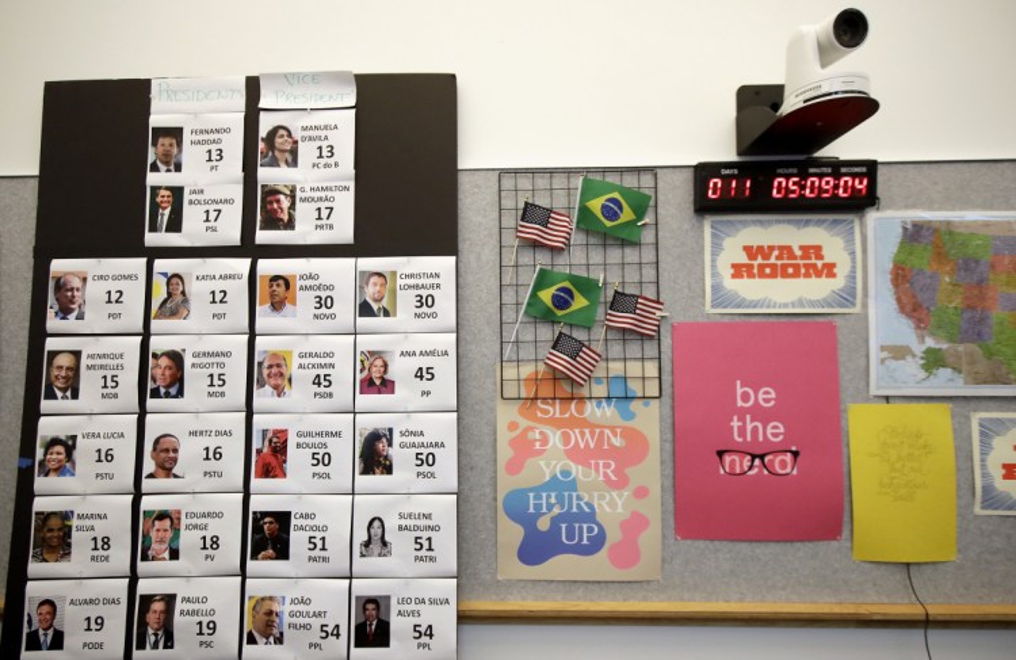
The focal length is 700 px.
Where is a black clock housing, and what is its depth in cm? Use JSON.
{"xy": [786, 186], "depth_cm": 189.7}
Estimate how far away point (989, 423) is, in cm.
188.7
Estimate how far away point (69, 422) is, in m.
1.894
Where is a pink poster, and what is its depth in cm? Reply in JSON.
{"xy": [757, 431], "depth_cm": 188.9}
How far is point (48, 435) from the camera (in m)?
1.889
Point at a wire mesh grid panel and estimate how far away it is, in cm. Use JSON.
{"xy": [577, 259], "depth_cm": 193.9}
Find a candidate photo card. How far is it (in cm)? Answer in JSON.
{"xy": [300, 535], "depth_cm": 184.4}
